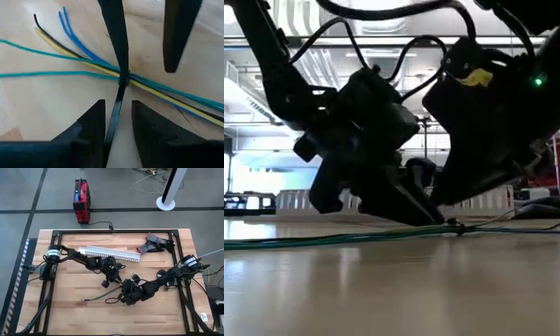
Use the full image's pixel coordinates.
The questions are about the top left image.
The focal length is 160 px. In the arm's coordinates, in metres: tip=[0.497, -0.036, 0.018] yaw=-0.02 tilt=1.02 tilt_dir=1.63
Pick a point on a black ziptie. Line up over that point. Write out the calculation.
Black ziptie: at (116, 110)
Where the gripper would land: (119, 114)
Gap right in the image ≈ -0.002 m
Gap up in the image ≈ 0.003 m
Image right, in the arm's axes = (cos(yaw), sin(yaw)) = (cos(-0.02), sin(-0.02)) = (1.000, -0.020)
Image up, in the arm's axes = (-sin(yaw), cos(yaw)) = (0.020, 1.000)
Move = gap right * image right + gap up * image up = -0.002 * (1.000, -0.020) + 0.003 * (0.020, 1.000) = (-0.002, 0.003) m
New position = tip + move = (0.497, -0.036) + (-0.002, 0.003) = (0.495, -0.033) m
Distance to move = sqrt((-0.002)^2 + 0.003^2) = 0.004 m
Lined up already (within 0.02 m)? 0.004 < 0.02, so yes
